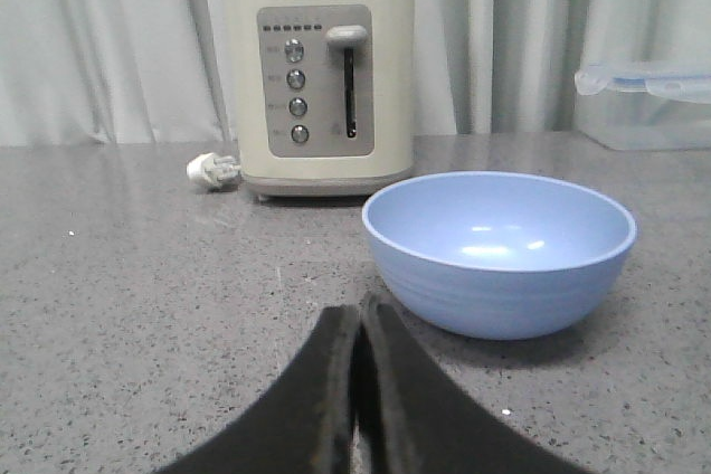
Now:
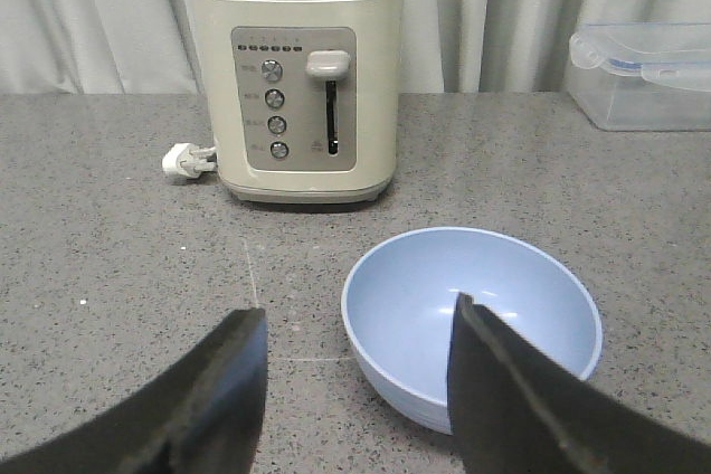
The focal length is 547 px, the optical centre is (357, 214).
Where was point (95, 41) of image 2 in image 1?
[131, 94]
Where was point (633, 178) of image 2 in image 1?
[654, 178]
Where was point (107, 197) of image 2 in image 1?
[131, 202]
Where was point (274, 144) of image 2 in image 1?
[295, 128]
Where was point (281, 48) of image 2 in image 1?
[302, 27]
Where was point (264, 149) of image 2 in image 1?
[285, 133]
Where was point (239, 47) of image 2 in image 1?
[264, 28]
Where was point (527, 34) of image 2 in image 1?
[533, 76]
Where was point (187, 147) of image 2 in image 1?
[211, 155]
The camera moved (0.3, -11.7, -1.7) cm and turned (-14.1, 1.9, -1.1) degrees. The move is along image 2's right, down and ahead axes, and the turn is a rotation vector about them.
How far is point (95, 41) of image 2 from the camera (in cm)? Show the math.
Match in image 1: (131, 94)
Lens distortion: small
Without the rotation = (131, 94) rotated by (14.1, -1.9, 1.1) degrees = (91, -67)
Disparity in y = -67 - 41 = -108 px
Pixels from centre = -67 - 214 = -281 px
Depth = (focal length · move down - pixels from centre · move ahead) / disparity = (547 · (-11.7) - (-281) · (-1.7)) / (-108) = (-6399.9 - 477.7) / (-108) = -6877.6 / (-108) = 63.7 cm
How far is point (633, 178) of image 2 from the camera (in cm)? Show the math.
Match in image 1: (654, 178)
Lens distortion: small
Without the rotation = (654, 178) rotated by (14.1, -1.9, 1.1) degrees = (646, 45)
Disparity in y = 45 - 178 = -133 px
Pixels from centre = 45 - 214 = -169 px
Depth = (focal length · move down - pixels from centre · move ahead) / disparity = (547 · (-11.7) - (-169) · (-1.7)) / (-133) = (-6399.9 - 287.3) / (-133) = -6687.2 / (-133) = 50.3 cm
